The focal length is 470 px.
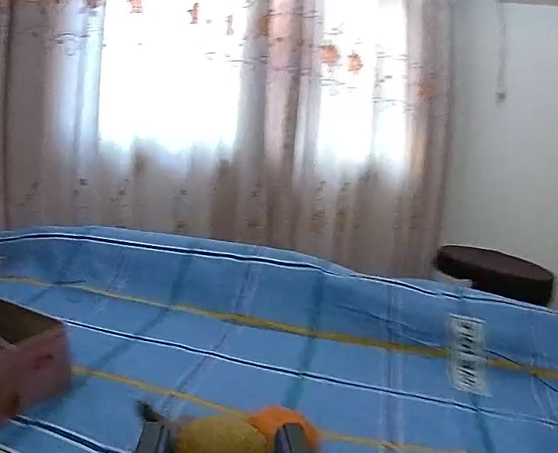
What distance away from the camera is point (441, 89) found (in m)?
2.386

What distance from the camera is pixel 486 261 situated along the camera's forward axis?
2.012m

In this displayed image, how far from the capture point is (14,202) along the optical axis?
1087mm

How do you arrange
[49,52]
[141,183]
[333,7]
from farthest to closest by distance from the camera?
1. [333,7]
2. [141,183]
3. [49,52]

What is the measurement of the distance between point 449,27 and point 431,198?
987 mm

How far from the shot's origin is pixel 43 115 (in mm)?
1079

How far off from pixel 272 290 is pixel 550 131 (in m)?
2.322

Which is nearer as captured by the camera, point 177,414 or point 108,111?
point 177,414

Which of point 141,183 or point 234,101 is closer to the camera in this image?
point 141,183

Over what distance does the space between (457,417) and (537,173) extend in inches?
92.06

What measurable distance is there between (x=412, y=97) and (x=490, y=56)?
640 mm

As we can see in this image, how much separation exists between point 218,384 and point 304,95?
1.523 m

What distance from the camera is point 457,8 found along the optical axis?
2.460 metres

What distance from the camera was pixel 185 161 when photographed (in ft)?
4.732

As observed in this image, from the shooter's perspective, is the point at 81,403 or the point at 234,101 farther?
the point at 234,101

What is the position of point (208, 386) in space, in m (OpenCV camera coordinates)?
(-0.052, 0.120, 0.335)

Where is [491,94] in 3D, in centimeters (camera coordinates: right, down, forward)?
(120.5, -78.9, 239.4)

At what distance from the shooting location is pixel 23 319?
333 millimetres

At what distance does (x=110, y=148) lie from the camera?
1.263 m

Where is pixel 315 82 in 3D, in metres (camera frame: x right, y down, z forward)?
(0.150, -0.562, 1.760)

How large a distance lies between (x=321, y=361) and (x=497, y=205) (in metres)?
2.333

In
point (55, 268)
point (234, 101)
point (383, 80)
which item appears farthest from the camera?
point (383, 80)

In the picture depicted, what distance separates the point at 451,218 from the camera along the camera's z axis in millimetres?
2576
